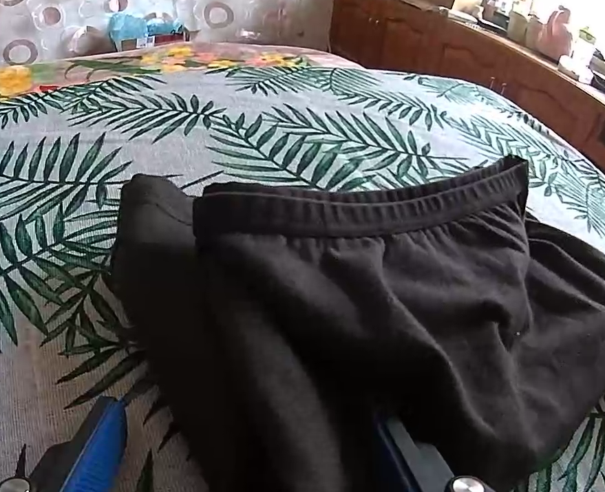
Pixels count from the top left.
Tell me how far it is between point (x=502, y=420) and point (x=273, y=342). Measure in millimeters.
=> 64 mm.
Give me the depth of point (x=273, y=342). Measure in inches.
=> 3.9 in.
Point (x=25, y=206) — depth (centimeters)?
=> 18.1 cm.
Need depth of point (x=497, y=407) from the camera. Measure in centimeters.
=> 9.9 cm.
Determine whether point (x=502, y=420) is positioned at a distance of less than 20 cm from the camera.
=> Yes.
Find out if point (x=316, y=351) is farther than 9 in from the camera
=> No.
